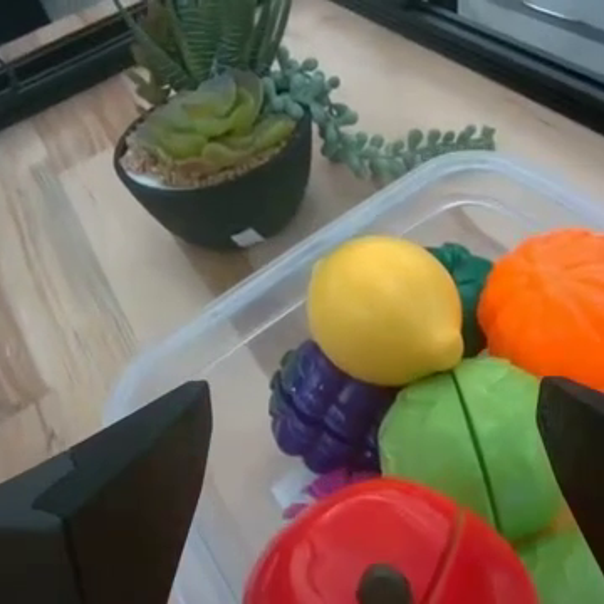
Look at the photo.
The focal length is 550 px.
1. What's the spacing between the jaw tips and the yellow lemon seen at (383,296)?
4.7 cm
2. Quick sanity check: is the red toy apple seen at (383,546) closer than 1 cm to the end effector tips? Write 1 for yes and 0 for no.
0
